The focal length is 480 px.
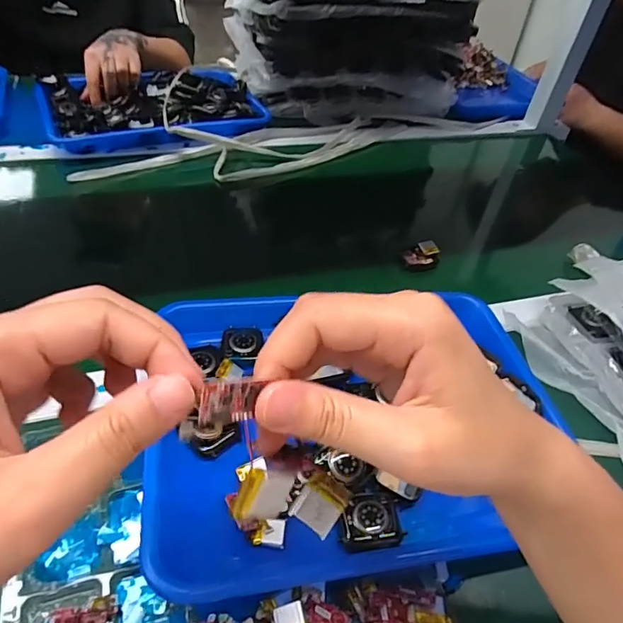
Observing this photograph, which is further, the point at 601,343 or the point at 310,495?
the point at 601,343

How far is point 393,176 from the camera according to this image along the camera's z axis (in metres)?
0.94

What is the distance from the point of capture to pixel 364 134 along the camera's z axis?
2.542 ft

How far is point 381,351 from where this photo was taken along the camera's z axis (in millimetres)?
167

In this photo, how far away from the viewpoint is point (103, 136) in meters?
0.68

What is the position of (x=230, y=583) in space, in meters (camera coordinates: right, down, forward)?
(-0.049, 0.163, 0.290)

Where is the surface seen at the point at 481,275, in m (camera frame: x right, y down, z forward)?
(0.364, -0.077, 1.039)

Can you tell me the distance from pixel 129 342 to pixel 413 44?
2.441ft

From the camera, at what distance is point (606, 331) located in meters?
0.46

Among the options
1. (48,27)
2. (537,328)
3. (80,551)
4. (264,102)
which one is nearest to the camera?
(80,551)

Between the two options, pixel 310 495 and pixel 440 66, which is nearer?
pixel 310 495

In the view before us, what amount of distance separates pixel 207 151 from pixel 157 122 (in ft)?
0.27

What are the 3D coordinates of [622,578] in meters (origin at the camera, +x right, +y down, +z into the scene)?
(0.134, 0.114, 0.208)

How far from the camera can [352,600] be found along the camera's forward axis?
0.30 metres

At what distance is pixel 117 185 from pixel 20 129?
174mm

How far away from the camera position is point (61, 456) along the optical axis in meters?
0.13

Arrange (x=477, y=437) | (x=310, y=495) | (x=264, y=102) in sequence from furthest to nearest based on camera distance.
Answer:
(x=264, y=102)
(x=310, y=495)
(x=477, y=437)

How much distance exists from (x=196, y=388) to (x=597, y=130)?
3.521 feet

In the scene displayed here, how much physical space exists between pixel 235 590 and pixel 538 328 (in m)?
0.37

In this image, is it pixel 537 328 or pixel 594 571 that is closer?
pixel 594 571

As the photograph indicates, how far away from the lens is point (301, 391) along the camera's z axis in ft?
0.53

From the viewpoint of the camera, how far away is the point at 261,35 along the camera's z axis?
70.7 centimetres

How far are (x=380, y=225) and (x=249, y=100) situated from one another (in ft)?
1.18
